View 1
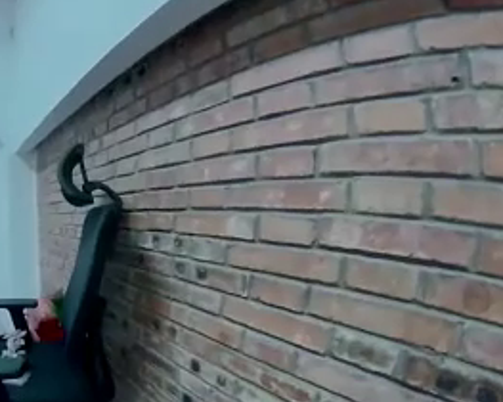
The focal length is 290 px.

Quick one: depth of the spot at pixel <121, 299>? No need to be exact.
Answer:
88 centimetres.
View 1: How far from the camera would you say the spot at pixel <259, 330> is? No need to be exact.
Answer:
58 centimetres.
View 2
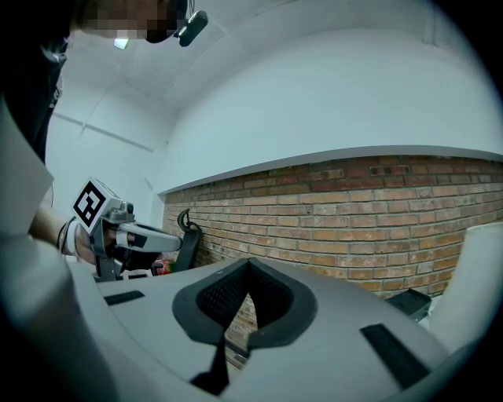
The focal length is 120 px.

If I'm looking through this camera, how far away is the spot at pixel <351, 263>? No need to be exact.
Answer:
40 centimetres.
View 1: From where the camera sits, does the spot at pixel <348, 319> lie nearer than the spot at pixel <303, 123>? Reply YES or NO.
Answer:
YES.
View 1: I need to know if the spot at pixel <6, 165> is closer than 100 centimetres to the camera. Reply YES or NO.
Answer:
NO.
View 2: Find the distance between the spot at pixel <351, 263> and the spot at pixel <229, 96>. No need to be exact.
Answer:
155 centimetres.
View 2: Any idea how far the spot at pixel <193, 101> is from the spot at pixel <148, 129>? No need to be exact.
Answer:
93 centimetres.
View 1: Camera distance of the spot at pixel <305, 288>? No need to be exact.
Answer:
54 centimetres.
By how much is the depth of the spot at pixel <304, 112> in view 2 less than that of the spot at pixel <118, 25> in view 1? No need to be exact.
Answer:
18 centimetres.
